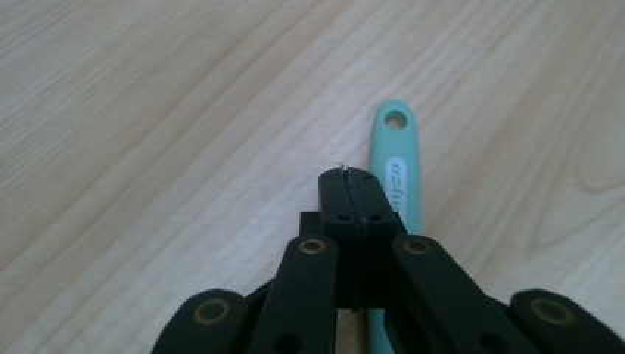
Prompt: Of point column 288, row 15 and the mint-green utensil located at column 398, row 170, which is a longer way from the camera? Return JSON.
Response: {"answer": "point column 288, row 15"}

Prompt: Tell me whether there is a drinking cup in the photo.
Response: No, there is no drinking cup in view.

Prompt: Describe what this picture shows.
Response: A black robotic gripper is positioned over a mint-green handle with a hole in its end, lying on a light wood-grain surface.

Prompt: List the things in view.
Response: A black gripper, a mint-green handled item and a light wood-grain surface are in view.

